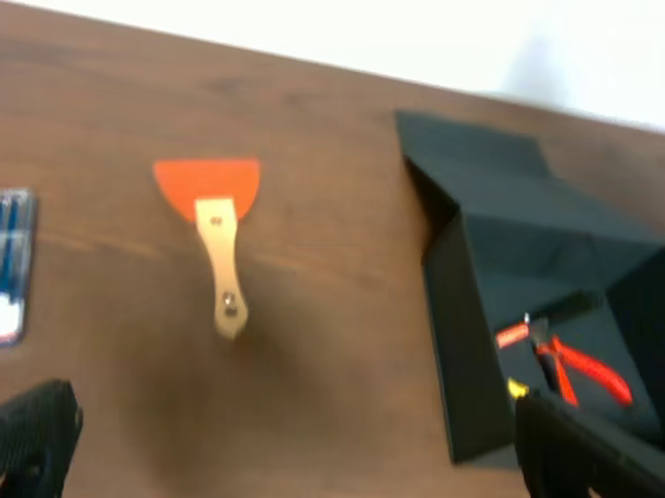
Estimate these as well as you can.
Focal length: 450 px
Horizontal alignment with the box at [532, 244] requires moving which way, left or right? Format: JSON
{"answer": "right"}
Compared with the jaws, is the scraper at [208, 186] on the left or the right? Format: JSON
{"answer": "left"}
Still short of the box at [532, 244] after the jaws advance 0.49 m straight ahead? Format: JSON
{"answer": false}
